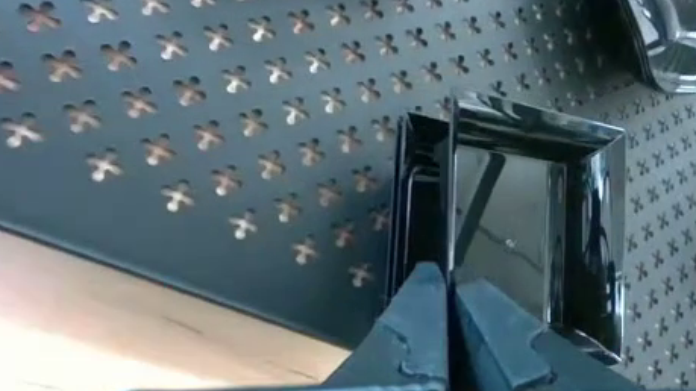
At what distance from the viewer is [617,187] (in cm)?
12.3

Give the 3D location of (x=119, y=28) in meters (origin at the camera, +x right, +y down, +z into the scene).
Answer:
(-0.051, -0.038, 0.118)

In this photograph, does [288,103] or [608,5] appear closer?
[288,103]

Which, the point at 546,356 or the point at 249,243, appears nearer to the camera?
the point at 546,356

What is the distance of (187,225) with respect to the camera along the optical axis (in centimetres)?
11.6

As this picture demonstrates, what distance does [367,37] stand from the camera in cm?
14.2

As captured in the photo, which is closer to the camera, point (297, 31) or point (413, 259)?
point (413, 259)

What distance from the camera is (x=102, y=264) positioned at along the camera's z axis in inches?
4.29

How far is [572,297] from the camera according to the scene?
12.6 cm

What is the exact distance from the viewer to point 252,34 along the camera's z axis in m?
0.130

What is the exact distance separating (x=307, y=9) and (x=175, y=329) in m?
0.088

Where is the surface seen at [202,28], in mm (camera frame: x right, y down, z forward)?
(-35, -41, 125)

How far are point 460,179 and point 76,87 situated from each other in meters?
0.090

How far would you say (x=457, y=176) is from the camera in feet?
0.411

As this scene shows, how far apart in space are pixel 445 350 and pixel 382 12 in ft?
0.359

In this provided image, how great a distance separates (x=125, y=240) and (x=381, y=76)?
0.078 m

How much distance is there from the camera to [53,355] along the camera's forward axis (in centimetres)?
10.4

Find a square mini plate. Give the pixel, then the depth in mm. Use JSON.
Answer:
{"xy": [532, 234], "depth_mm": 131}
